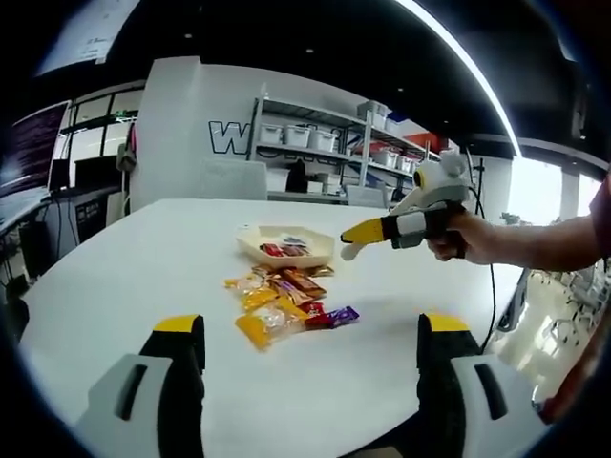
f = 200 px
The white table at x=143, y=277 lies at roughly 9.4 in from the camera.
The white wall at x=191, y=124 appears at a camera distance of 83.0 in.
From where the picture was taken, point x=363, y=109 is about 110.3 in away.
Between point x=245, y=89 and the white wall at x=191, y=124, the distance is 37.0 in.
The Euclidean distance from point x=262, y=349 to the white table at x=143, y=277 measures 9.3 in.
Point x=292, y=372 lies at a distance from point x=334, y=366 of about 1.6 in.
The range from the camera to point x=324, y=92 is 109.3 in.
